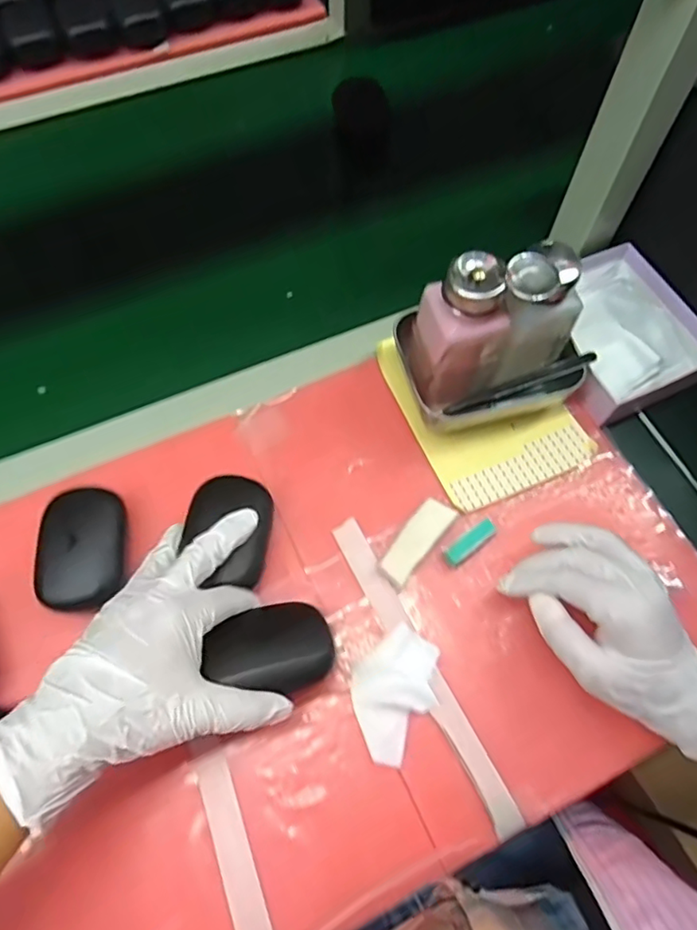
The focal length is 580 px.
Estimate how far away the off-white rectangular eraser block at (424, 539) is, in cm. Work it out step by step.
Endpoints: (446, 505), (387, 579)
True size ~ 6.9 cm
Size in the image = sqrt((446 - 387)**2 + (579 - 505)**2) = 95 px
Distance = focal length * true size / size in the image = 580 * 6.9 / 95 = 42.1 cm
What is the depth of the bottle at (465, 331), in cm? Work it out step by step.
Endpoints: (482, 251), (438, 410)
True size ~ 11.8 cm
Size in the image = sqrt((482 - 438)**2 + (410 - 251)**2) = 165 px
Distance = focal length * true size / size in the image = 580 * 11.8 / 165 = 41.5 cm
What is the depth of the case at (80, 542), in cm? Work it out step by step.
Endpoints: (79, 488), (79, 612)
True size ~ 8.5 cm
Size in the image = 612 - 488 = 124 px
Distance = focal length * true size / size in the image = 580 * 8.5 / 124 = 39.8 cm
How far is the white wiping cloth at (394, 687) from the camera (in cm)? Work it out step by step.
Endpoints: (399, 626), (398, 768)
True size ~ 9.3 cm
Size in the image = sqrt((399 - 398)**2 + (768 - 626)**2) = 142 px
Distance = focal length * true size / size in the image = 580 * 9.3 / 142 = 38.0 cm
